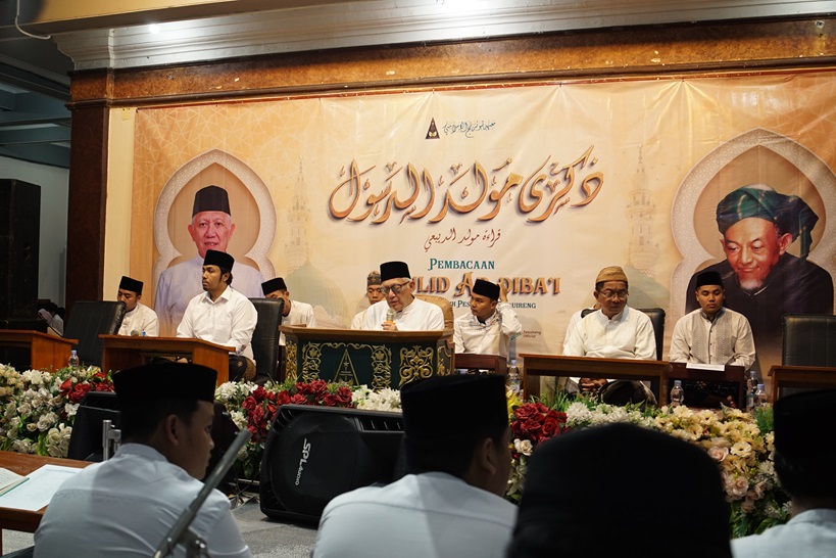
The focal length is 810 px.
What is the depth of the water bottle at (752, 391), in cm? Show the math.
Edge pixels: (753, 371), (748, 411)
True span ≈ 23.7 cm
Span in pixels = √((753 − 748)² + (411 − 371)²) = 40 px
Depth = focal length × true span ÷ span in pixels = 810 × 23.7 ÷ 40 = 479.9 cm
